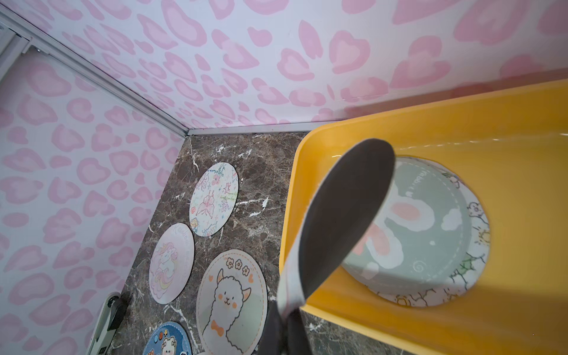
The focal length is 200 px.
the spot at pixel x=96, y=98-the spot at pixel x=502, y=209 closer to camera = The spot at pixel x=502, y=209
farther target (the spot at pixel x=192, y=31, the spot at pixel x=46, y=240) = The spot at pixel x=46, y=240
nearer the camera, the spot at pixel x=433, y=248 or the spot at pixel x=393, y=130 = The spot at pixel x=433, y=248
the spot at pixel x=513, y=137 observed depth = 24.1 centimeters
